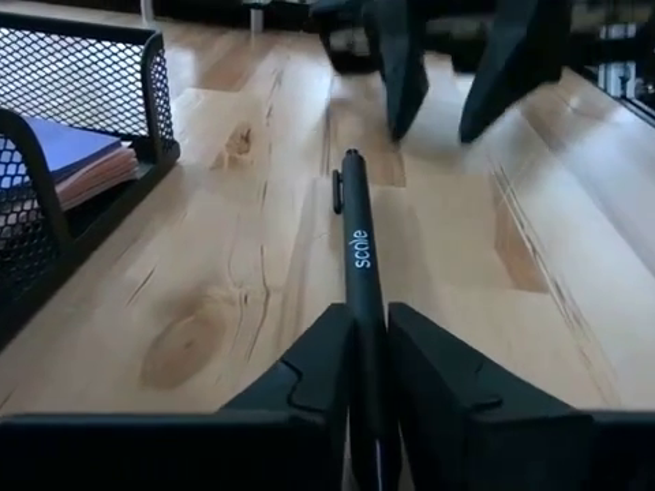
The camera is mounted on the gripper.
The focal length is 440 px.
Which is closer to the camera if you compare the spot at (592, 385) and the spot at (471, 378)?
The spot at (471, 378)
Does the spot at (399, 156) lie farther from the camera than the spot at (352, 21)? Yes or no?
No
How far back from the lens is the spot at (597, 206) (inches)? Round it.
8 in
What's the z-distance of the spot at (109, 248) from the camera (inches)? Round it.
6 in
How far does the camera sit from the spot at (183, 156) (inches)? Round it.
8 in
